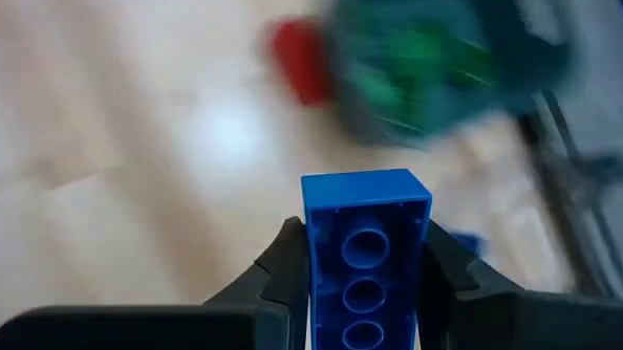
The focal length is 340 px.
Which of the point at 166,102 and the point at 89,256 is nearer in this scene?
the point at 89,256

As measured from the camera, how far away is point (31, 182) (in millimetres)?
206

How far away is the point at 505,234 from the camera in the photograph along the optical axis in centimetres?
34.6

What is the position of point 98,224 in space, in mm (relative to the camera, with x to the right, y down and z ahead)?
(-138, 32, 217)

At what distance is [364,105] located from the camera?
236 mm

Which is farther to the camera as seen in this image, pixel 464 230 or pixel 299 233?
pixel 464 230

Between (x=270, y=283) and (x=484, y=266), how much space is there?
0.045m

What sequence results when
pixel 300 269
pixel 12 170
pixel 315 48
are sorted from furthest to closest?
pixel 315 48
pixel 12 170
pixel 300 269

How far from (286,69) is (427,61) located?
126 mm

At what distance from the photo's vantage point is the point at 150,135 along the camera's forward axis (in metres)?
0.232

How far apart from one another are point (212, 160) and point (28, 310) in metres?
0.141

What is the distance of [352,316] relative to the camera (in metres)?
0.095

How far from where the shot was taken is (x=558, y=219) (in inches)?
14.79

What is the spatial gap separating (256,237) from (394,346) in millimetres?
169

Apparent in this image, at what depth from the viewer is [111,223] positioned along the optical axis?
220mm

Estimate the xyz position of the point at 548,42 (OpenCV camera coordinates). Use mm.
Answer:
(210, -118, 301)

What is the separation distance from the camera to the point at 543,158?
0.367m

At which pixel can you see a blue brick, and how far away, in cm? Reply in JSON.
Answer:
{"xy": [366, 250], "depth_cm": 8.9}
